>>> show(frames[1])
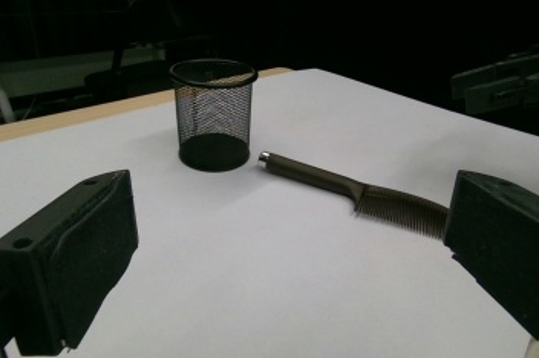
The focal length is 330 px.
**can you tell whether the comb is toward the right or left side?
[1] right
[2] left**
1

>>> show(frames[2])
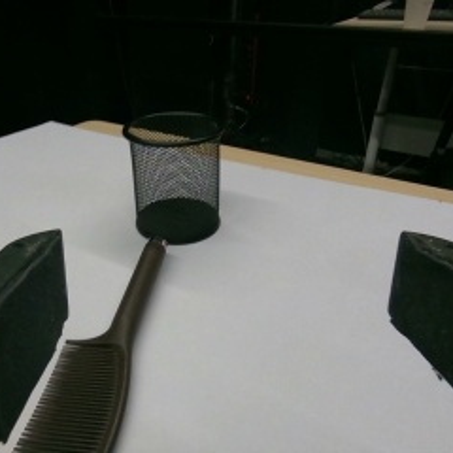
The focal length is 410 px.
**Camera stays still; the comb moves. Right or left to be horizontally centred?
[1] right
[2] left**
1

